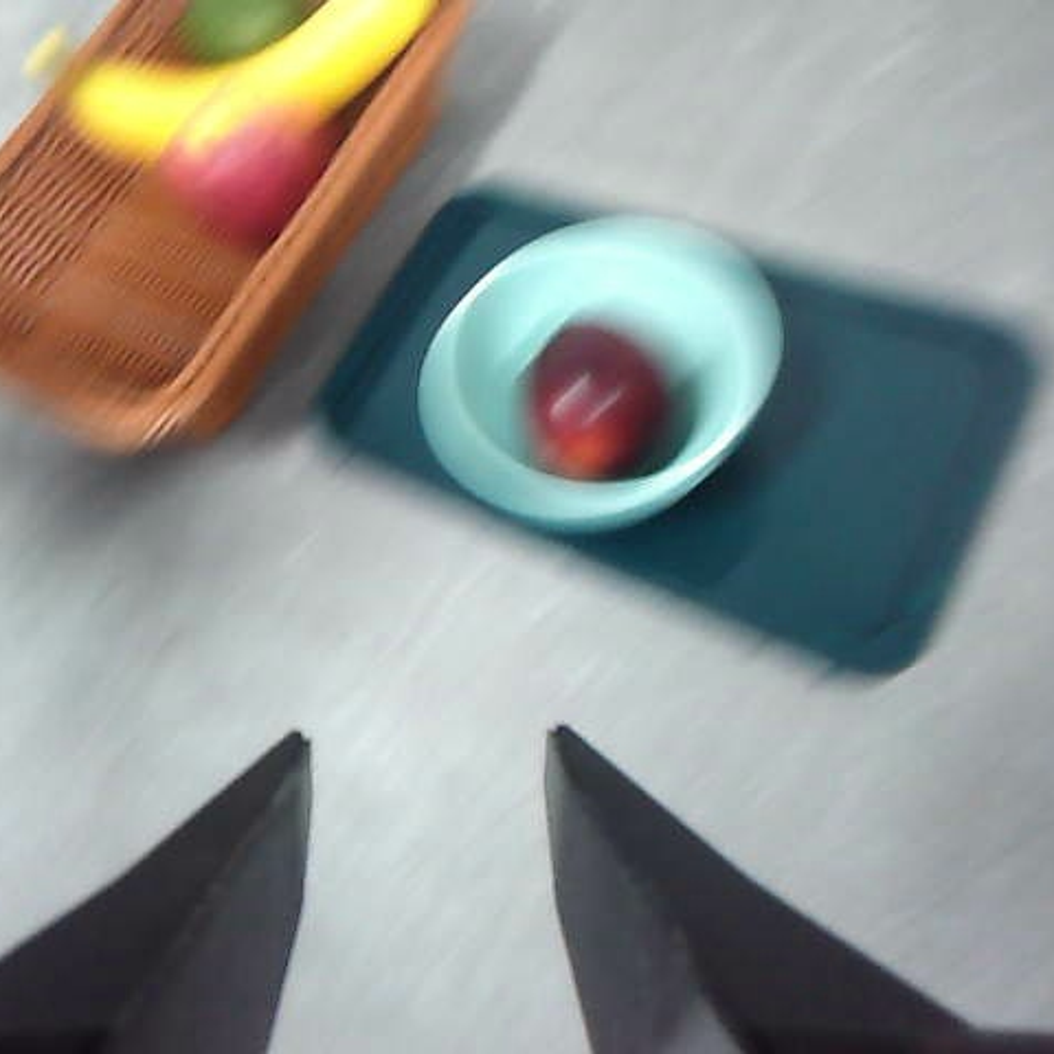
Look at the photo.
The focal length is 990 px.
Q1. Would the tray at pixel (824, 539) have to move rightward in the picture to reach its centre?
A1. No.

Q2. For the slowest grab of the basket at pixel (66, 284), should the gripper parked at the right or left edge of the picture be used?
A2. Right.

